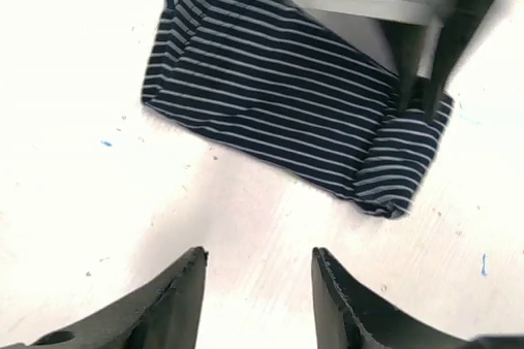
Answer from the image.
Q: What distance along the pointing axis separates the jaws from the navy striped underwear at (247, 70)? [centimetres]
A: 14.3 cm.
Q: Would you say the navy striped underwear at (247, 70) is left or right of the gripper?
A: Left.
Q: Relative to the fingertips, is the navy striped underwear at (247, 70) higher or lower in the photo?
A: Higher.
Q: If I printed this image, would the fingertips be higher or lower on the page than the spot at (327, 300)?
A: Higher.
